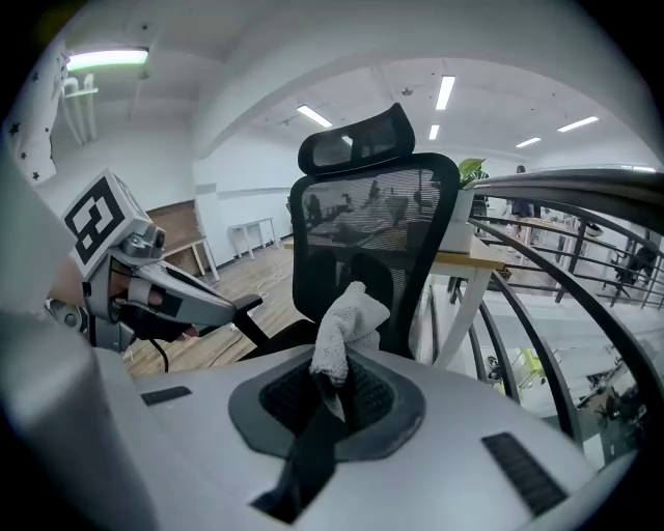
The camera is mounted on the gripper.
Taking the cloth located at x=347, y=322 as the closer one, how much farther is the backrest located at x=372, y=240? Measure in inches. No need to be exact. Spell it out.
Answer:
Eleven inches
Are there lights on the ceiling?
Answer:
Yes, there are several lit lights on the ceiling.
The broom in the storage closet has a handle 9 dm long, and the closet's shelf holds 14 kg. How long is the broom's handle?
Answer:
9 dm
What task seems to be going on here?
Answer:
A gripper seems to be holding a cloth, perhaps to wipe down the office chair.
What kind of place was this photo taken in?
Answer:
It's an indoor, office-like space with white walls and a wood-look floor.
